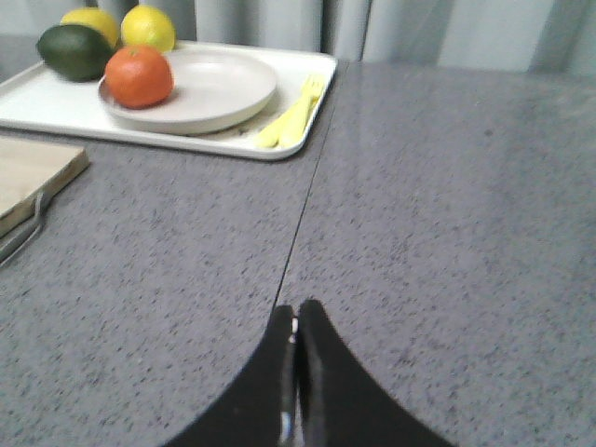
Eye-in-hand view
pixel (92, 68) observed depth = 56.9 centimetres
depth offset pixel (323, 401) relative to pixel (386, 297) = -23.7 centimetres
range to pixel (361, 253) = 34.4 centimetres
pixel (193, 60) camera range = 62.6 centimetres
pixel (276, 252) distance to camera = 34.3 centimetres
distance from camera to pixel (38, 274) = 32.4 centimetres
